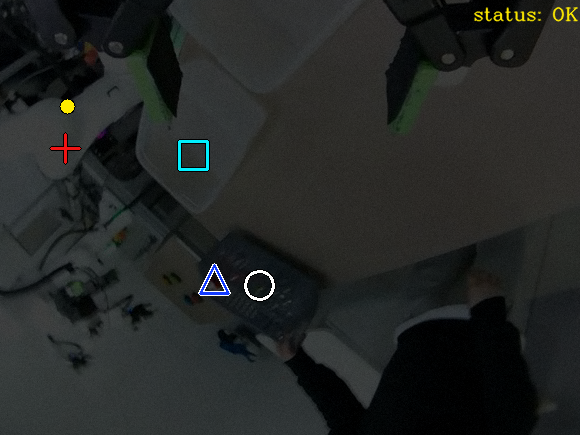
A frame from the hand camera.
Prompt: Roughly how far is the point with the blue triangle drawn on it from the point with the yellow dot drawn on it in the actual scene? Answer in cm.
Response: Around 55.2 cm.

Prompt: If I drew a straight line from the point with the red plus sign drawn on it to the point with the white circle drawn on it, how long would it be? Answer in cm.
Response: Just about 57.1 cm.

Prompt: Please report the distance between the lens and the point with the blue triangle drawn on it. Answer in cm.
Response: It's about 93.6 cm away.

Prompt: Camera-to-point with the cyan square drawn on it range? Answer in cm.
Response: 87.9 cm.

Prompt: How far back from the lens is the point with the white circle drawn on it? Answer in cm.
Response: Looks like 92.1 cm.

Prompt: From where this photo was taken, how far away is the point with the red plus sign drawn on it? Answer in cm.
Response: About 80.0 cm.

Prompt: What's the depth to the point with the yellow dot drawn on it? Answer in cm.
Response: The point with the yellow dot drawn on it sits about 78.0 cm away.

